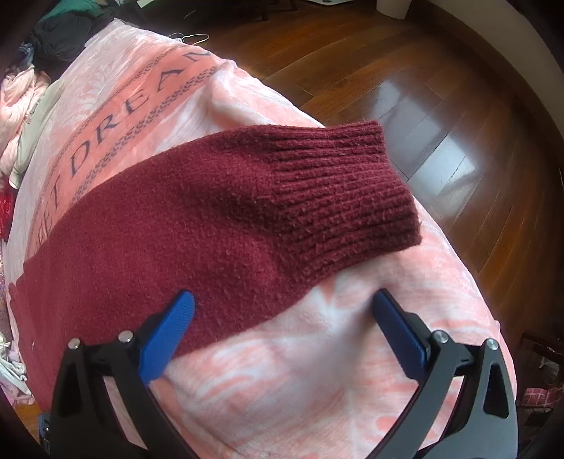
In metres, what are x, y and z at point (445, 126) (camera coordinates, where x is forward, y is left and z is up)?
(0.645, -0.679, 0.442)

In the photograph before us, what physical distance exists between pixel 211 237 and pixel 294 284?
3.9 centimetres

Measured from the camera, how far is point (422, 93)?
674mm

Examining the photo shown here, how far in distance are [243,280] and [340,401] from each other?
0.230 feet

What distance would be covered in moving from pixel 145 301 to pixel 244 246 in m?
0.056

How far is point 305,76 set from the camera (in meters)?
0.740

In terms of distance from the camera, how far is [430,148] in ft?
2.114

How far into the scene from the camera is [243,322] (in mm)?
81

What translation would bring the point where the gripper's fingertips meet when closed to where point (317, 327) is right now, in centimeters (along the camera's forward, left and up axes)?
(-4.9, -1.2, -0.2)

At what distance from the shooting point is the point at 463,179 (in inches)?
24.18

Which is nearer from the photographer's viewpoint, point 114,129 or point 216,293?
point 216,293

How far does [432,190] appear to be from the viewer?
0.628 meters

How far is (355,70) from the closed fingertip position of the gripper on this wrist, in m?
1.000

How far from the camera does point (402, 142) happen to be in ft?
2.166

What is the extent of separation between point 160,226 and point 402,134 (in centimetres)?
84.0

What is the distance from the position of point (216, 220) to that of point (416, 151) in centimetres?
81.6

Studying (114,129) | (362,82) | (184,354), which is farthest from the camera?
(362,82)

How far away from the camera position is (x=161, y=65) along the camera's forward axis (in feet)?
0.373

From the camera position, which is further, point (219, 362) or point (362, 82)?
point (362, 82)

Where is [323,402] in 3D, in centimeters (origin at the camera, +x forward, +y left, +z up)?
(7.2, -1.7, -7.5)

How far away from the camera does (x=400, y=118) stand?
67.1cm

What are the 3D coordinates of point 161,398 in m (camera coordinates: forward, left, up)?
(0.074, 0.064, -0.087)

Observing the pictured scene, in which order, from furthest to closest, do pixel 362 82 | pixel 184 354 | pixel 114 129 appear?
pixel 362 82
pixel 114 129
pixel 184 354

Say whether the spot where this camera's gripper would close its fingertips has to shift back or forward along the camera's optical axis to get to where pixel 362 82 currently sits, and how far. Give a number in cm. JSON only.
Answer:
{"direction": "forward", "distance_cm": 57.9}

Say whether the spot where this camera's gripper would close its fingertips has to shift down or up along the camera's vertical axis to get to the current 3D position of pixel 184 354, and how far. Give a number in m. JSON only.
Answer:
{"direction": "down", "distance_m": 0.019}

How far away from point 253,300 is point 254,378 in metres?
0.037
